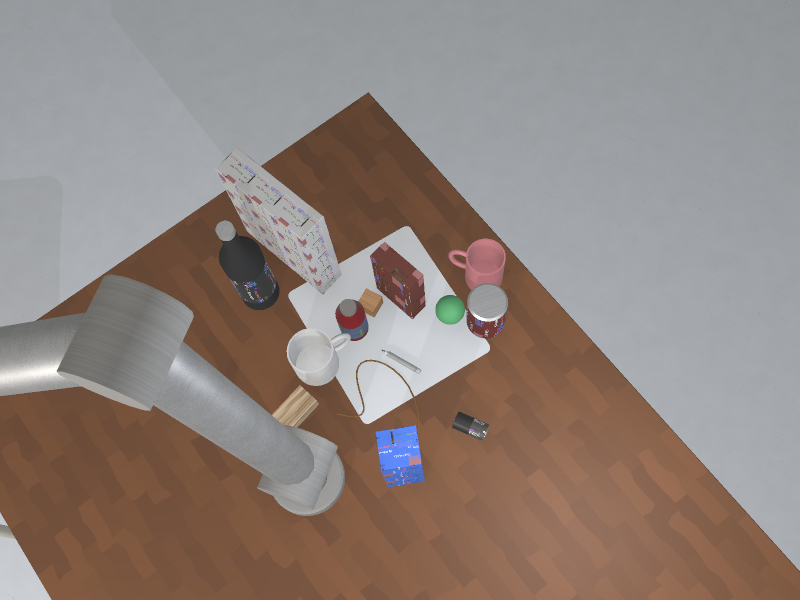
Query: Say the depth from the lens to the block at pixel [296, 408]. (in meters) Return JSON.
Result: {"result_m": 1.65}
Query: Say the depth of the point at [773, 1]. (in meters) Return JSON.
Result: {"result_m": 2.92}
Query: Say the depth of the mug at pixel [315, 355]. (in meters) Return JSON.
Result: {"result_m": 1.71}
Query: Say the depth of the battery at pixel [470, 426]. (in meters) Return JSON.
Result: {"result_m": 1.62}
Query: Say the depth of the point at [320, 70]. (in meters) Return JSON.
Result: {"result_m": 2.92}
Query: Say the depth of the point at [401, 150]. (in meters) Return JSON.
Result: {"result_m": 1.86}
